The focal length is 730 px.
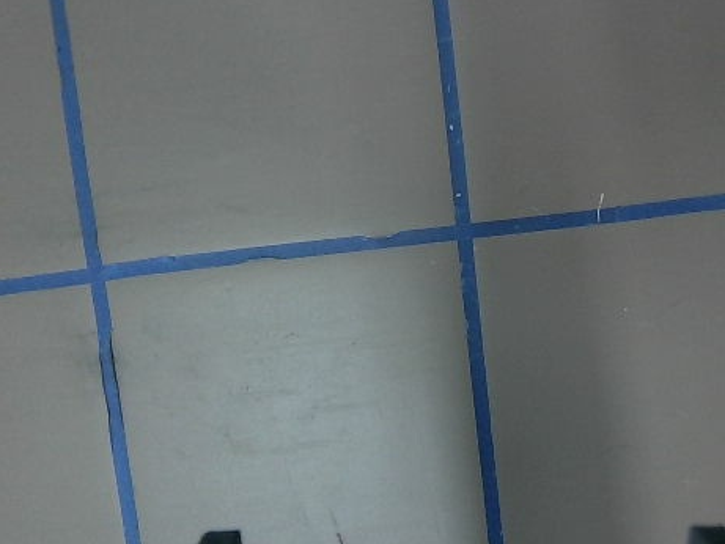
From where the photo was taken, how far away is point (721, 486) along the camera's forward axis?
463mm

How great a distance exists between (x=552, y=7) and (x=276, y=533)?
386 millimetres

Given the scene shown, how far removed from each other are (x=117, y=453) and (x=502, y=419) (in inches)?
10.08

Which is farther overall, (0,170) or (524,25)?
(0,170)

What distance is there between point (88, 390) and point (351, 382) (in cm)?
17.3

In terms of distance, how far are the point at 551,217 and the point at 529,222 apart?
1.4cm

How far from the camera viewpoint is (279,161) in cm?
47.1

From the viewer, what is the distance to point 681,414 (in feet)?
1.517

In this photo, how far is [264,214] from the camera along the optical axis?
1.556 feet

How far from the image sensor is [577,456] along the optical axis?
1.539 feet

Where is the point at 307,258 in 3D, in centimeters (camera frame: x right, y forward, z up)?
(-3.5, 47.4, 0.9)

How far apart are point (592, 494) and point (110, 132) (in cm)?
39.1

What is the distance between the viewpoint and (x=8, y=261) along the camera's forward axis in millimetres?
488

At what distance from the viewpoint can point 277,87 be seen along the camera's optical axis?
46.8cm

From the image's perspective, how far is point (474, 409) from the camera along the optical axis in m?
0.472

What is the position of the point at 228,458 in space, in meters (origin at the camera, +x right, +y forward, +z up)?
(-0.088, 0.486, -0.123)

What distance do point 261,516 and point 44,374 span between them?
0.171m

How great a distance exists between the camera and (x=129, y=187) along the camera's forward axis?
0.479 metres

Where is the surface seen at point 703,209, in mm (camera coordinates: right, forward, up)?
(218, 453, 40)
